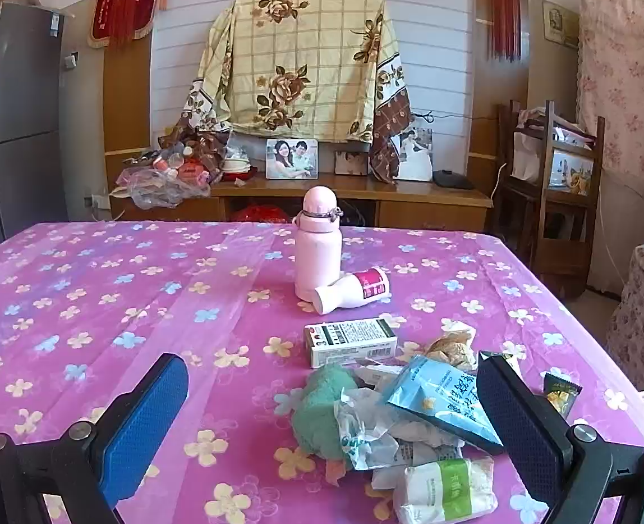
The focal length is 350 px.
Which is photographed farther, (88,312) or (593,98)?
(593,98)

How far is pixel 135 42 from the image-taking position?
1440 mm

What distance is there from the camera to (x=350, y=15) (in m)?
1.322

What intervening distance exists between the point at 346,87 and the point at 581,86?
1.261m

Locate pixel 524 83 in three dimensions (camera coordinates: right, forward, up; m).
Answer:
(1.121, 1.499, 0.999)

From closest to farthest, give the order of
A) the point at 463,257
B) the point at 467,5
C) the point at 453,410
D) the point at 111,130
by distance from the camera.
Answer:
1. the point at 453,410
2. the point at 463,257
3. the point at 467,5
4. the point at 111,130

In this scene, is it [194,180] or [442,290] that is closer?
[442,290]

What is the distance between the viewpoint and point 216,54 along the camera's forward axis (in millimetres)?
1361

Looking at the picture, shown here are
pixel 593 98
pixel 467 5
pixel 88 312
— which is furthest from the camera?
pixel 467 5

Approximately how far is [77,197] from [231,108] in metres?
1.219

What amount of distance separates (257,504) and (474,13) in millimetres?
2095

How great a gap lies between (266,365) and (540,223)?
1384 mm

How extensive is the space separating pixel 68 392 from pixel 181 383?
33.0 centimetres

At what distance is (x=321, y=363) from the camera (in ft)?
1.237

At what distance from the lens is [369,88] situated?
1.394 metres

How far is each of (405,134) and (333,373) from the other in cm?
159.8

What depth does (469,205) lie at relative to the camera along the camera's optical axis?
1.472 m

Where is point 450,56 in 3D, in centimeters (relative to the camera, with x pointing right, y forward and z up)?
(65.9, 148.5, 107.5)

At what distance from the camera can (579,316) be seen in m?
1.222

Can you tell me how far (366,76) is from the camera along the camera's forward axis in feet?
4.597

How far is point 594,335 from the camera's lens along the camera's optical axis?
108.6 cm

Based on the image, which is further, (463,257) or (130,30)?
(130,30)

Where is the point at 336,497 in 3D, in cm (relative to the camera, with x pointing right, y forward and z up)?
(1.0, 22.9, -18.7)
